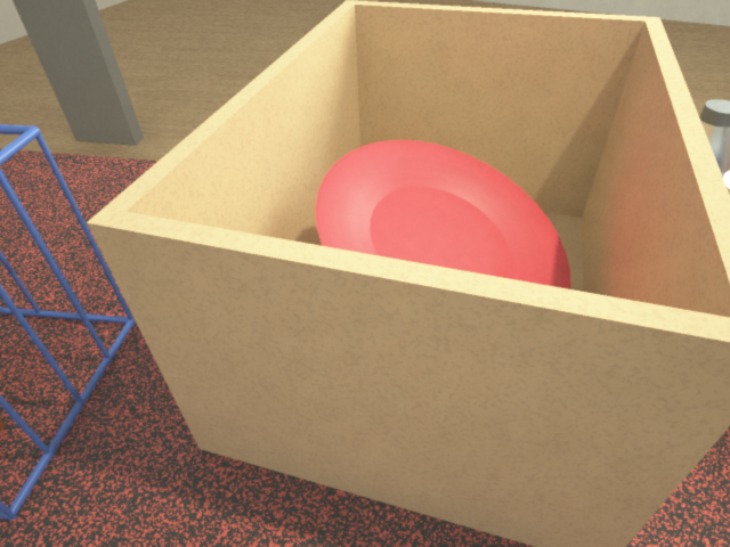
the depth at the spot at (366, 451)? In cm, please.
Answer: About 31.8cm.
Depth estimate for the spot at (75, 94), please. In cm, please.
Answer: About 202.6cm.
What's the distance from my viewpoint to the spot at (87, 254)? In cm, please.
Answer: About 57.8cm.
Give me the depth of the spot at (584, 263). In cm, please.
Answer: About 52.8cm.
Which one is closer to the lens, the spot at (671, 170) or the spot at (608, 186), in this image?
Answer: The spot at (671, 170).
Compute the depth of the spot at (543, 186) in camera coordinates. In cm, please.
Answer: About 58.6cm.
